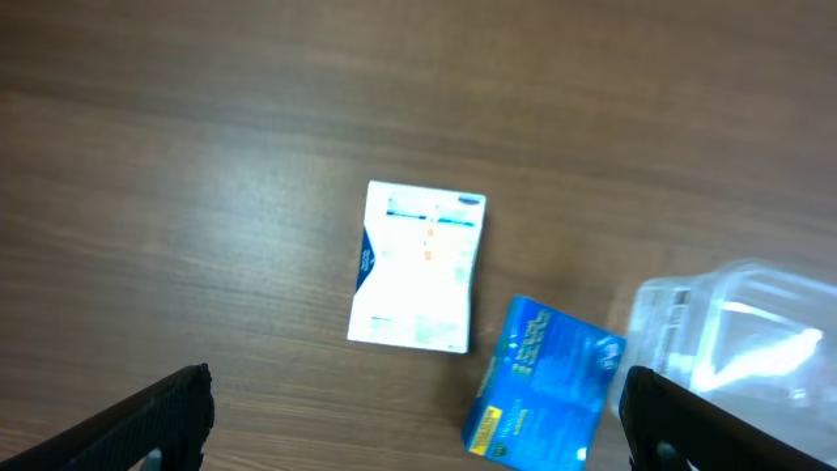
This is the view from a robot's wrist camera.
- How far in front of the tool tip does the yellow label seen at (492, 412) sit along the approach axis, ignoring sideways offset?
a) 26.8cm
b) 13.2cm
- b
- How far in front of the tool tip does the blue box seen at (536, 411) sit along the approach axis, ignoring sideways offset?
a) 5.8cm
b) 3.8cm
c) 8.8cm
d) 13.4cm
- d
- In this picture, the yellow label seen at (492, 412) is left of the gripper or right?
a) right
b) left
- a
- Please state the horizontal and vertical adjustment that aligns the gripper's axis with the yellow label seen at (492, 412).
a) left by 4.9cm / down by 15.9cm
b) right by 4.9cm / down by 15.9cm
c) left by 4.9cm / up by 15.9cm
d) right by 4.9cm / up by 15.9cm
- b
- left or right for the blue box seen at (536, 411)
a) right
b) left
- a
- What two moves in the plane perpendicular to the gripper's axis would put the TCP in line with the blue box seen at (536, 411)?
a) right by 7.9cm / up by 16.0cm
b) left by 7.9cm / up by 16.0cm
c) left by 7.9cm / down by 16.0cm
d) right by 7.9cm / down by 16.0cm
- d
